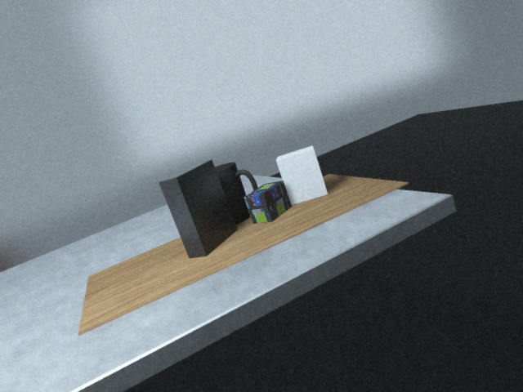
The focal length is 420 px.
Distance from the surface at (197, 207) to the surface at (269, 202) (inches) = 5.1
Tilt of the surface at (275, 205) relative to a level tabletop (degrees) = 90
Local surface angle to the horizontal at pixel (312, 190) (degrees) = 90
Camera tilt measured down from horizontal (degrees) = 12
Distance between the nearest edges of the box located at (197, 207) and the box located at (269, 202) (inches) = 1.2
